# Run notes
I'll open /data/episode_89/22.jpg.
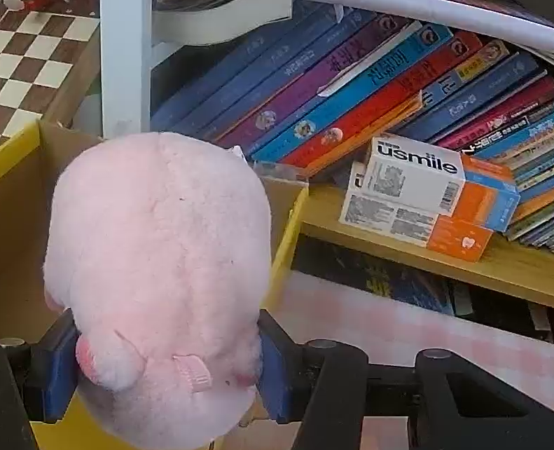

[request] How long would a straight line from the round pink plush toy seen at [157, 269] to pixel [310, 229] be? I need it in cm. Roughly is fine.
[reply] 38 cm
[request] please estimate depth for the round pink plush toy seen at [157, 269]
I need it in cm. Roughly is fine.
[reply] 12 cm
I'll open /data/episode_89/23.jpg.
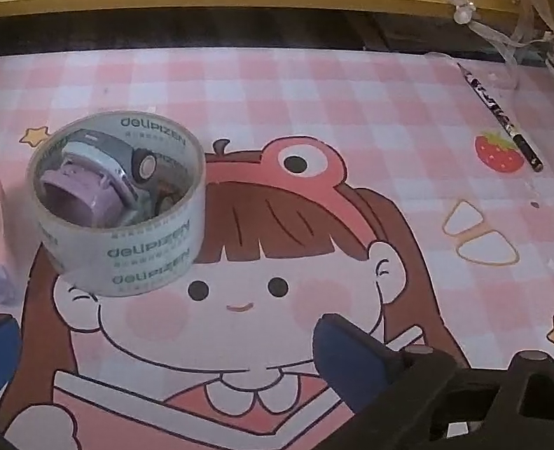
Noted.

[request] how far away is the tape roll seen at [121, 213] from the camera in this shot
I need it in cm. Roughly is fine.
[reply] 21 cm
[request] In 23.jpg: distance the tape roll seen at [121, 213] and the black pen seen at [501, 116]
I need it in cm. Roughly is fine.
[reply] 29 cm
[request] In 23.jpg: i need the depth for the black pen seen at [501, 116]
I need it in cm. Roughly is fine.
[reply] 36 cm
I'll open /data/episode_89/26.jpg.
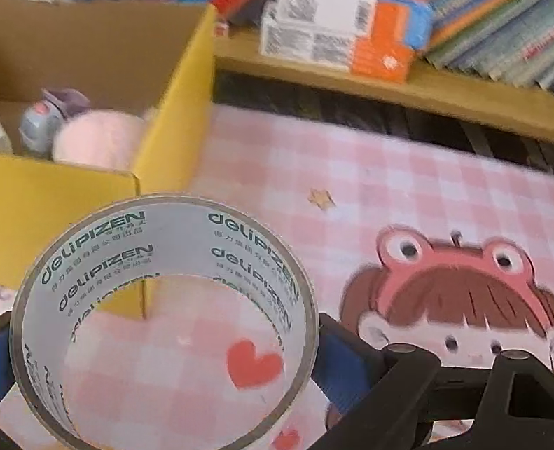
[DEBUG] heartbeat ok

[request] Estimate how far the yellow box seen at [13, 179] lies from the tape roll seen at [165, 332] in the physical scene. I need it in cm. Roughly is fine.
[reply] 13 cm
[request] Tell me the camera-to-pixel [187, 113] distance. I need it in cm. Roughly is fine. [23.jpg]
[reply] 33 cm
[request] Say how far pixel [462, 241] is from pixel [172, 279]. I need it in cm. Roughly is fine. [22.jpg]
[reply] 41 cm
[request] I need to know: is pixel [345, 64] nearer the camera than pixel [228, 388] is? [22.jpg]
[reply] No
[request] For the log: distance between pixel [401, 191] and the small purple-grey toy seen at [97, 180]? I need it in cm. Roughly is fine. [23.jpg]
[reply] 17 cm
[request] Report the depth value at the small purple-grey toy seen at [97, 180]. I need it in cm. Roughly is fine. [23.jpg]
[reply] 21 cm
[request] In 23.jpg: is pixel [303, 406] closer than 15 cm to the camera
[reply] No
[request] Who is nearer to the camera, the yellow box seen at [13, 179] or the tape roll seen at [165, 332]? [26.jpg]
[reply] The yellow box
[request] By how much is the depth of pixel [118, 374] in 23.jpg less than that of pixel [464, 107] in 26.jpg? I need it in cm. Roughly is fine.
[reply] 28 cm
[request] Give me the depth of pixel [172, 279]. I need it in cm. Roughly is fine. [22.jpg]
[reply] 12 cm
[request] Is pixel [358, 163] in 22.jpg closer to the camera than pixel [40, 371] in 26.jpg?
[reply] No
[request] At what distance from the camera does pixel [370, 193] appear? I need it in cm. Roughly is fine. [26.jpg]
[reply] 43 cm
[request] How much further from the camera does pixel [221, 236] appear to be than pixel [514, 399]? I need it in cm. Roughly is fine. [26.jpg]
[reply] 6 cm
